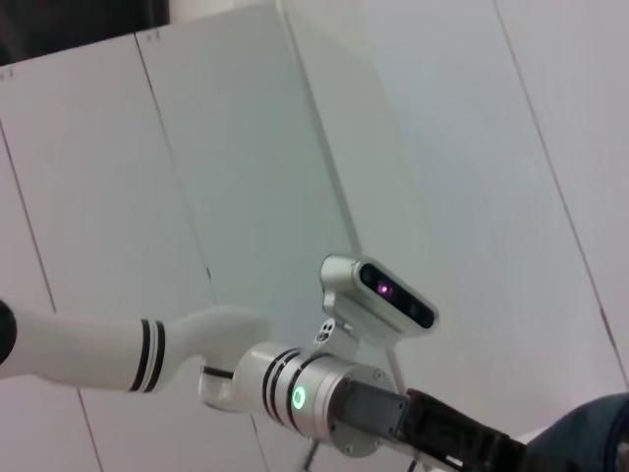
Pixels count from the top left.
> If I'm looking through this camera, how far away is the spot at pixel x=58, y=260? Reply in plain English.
Roughly 130cm.
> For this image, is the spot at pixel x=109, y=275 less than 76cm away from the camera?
no
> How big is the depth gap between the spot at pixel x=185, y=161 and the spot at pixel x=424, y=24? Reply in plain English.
by 57cm
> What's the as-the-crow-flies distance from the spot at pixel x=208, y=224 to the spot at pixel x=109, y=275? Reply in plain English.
Around 24cm.
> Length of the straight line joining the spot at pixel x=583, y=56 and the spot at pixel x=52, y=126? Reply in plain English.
approx 112cm
